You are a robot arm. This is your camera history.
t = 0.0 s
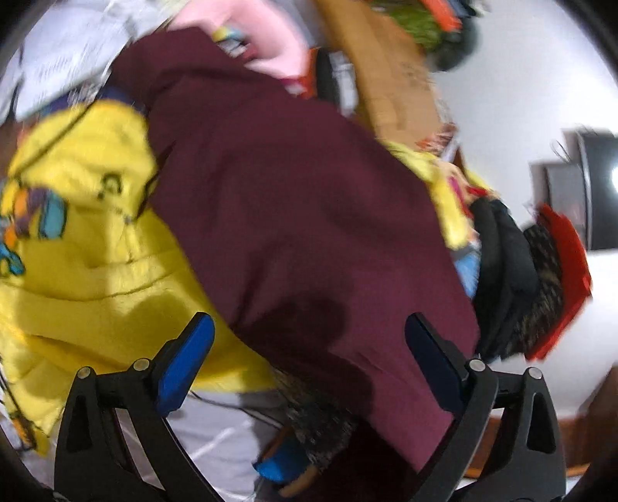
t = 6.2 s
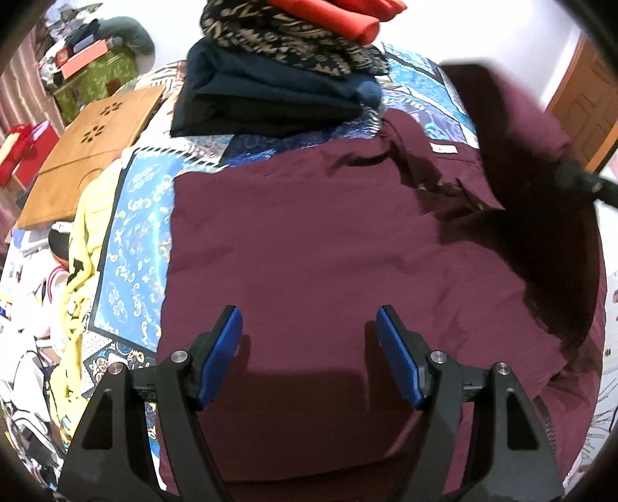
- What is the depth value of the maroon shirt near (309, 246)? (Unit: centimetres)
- Depth: 17.2 centimetres.
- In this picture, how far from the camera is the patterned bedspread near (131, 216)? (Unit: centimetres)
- Roughly 18.7 centimetres from the viewpoint.
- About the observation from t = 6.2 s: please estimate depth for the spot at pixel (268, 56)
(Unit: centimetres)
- 17.9 centimetres.
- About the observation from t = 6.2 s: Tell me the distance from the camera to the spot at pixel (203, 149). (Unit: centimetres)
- Depth: 23.7 centimetres.
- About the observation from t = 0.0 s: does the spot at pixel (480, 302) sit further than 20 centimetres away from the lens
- Yes.
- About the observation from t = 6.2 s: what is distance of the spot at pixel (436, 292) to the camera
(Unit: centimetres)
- Approximately 14.4 centimetres.
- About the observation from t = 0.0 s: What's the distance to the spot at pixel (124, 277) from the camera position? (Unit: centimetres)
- It's 11.5 centimetres away.
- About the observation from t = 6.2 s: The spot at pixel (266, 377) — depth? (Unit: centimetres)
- Approximately 12.4 centimetres.
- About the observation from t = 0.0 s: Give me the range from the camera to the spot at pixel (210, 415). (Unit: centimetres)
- About 11.2 centimetres.
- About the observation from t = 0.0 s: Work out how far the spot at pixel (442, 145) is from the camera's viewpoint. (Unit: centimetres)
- 76.3 centimetres, roughly.
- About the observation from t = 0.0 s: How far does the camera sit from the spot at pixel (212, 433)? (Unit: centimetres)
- Estimated at 10.8 centimetres.
